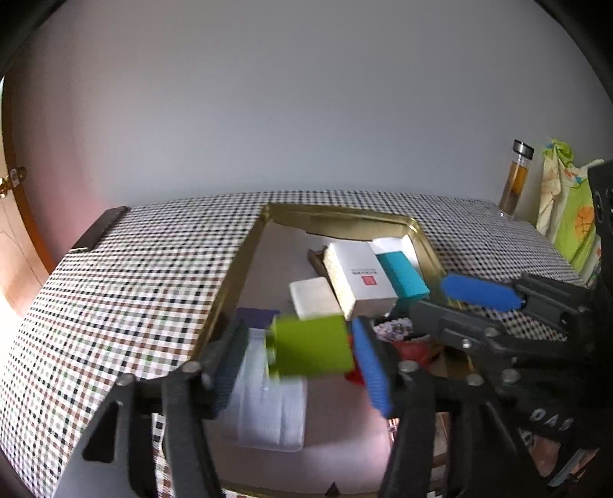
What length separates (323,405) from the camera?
14.6 centimetres

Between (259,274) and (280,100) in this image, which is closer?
(259,274)

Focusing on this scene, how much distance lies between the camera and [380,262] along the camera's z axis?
22.5 centimetres

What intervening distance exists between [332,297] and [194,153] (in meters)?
0.405

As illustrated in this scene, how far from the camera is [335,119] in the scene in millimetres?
388

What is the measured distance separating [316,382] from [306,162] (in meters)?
0.406

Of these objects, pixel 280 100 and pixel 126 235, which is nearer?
pixel 126 235

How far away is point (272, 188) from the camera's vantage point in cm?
47.3

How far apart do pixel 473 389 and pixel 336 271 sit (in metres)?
0.158

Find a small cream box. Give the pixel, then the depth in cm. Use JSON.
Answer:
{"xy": [312, 297], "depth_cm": 20.1}

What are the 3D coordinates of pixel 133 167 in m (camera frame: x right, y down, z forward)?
(-0.376, -0.213, 0.397)

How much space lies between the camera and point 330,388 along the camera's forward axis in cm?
15.7

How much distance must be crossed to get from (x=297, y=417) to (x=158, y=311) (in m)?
0.182

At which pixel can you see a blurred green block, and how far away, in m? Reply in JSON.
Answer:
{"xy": [310, 345], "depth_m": 0.114}

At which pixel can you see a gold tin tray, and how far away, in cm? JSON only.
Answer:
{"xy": [245, 261], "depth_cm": 23.2}

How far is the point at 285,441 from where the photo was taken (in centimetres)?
10.9

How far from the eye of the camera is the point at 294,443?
108mm

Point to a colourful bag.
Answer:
(567,215)

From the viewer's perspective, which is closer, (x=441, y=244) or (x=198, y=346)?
(x=198, y=346)

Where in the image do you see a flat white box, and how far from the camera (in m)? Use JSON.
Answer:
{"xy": [268, 414], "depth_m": 0.119}

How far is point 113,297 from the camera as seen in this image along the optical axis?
0.732ft

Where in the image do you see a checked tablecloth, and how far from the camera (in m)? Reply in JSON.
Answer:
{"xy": [134, 287], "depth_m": 0.236}

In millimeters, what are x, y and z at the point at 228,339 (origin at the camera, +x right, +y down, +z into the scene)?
(-32, 35, 98)
